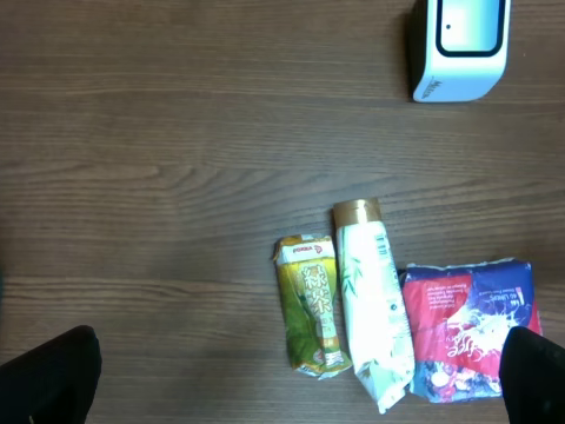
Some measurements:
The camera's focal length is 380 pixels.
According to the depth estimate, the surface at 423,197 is 17.0 inches from the camera.
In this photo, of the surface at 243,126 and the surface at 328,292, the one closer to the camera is the surface at 328,292.
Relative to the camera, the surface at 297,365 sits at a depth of 14.5 inches.
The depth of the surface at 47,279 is 15.8 inches.
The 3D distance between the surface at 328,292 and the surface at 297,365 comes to 3.1 inches.
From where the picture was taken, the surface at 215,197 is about 16.6 inches away.
